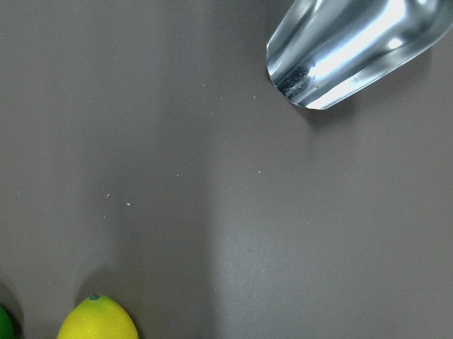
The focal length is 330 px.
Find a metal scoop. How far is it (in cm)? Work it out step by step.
Location: (354, 50)
Edges: (266, 55), (418, 55)
Span in the image = 418 - 266 = 152 px
Actual span: about 11.1 cm
Depth = focal length * actual span / span in the image = 330 * 11.1 / 152 = 24.1 cm
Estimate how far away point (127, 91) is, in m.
0.283
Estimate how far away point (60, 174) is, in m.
0.295
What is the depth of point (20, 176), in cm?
29.7
